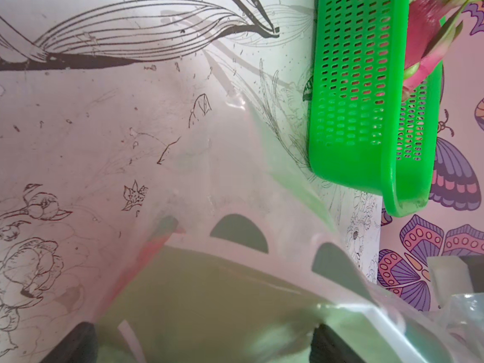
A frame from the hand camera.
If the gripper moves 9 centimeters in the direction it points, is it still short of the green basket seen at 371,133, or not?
Yes
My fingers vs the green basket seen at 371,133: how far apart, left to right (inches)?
6.2 inches right
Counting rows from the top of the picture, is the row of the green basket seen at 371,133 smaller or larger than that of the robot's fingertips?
Smaller
